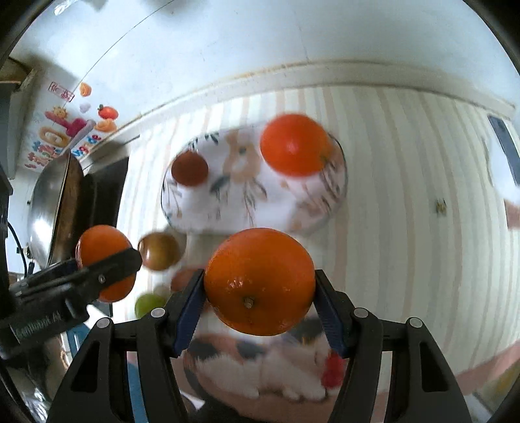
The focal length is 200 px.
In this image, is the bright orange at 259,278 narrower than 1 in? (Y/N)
N
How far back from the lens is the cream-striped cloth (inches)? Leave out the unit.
8.2
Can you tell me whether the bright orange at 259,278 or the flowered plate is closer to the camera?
bright orange
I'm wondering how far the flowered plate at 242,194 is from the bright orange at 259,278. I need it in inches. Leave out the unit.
7.8
